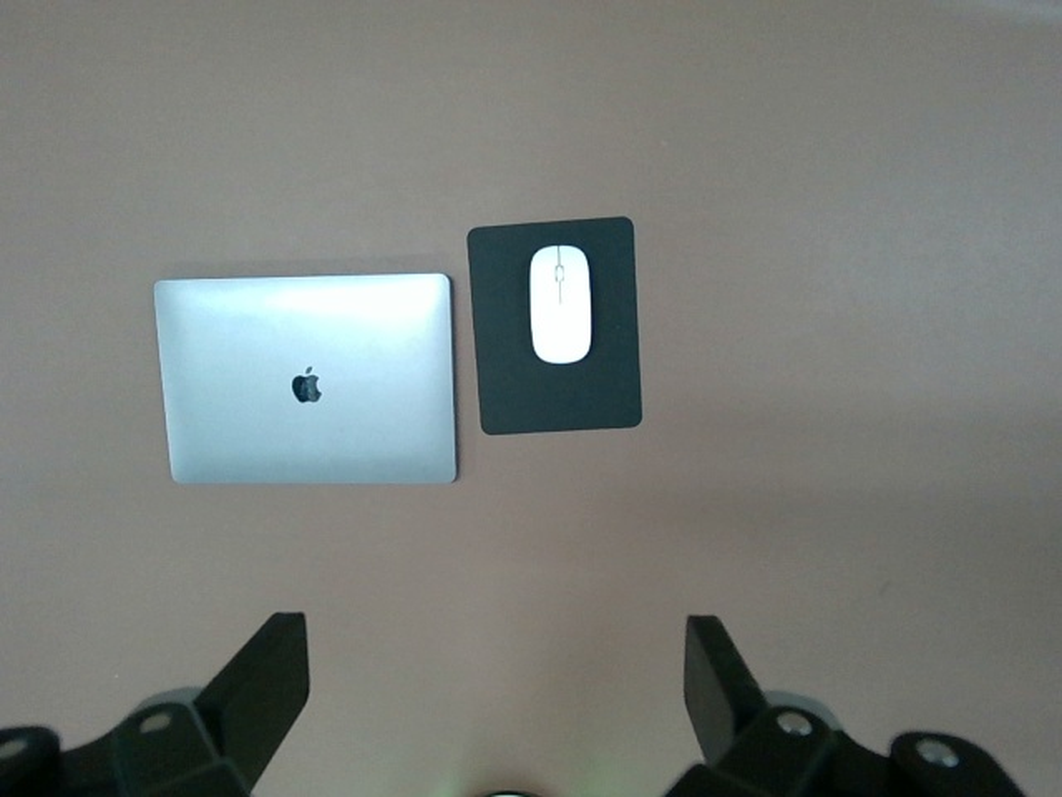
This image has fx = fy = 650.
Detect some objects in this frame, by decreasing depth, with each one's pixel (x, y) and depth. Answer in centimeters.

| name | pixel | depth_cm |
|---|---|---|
| black mouse pad | [518, 392] | 65.6 |
| silver laptop | [331, 379] | 65.4 |
| white computer mouse | [560, 286] | 62.4 |

